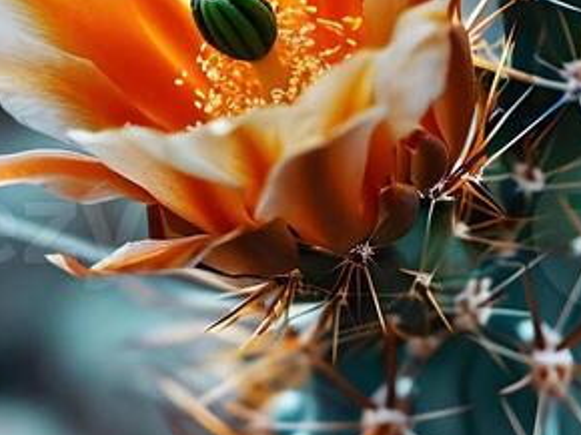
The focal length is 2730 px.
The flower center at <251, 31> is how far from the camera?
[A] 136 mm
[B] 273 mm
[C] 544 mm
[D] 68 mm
B
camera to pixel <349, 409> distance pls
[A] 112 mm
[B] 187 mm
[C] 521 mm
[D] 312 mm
D
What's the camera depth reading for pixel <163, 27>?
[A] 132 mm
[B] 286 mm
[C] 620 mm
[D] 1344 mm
B
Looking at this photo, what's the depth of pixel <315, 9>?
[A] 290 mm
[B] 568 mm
A
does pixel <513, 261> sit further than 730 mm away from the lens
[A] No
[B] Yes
A
